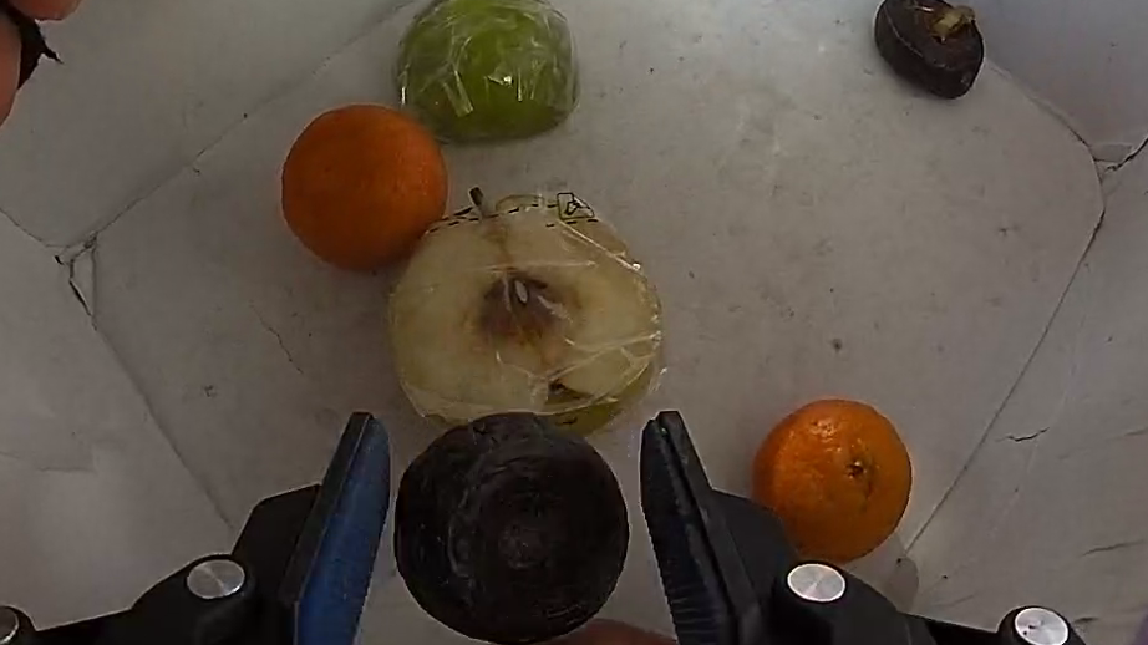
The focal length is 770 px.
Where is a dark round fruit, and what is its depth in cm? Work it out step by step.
Position in the image: (511, 513)
Endpoints: (395, 529), (628, 529)
Size in pixels = 628 - 395 = 233 px
True size: about 3.3 cm
Depth = focal length * true size / size in pixels = 770 * 3.3 / 233 = 10.9 cm
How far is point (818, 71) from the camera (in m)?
0.247
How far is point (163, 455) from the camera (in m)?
0.192
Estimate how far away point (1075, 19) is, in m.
0.204
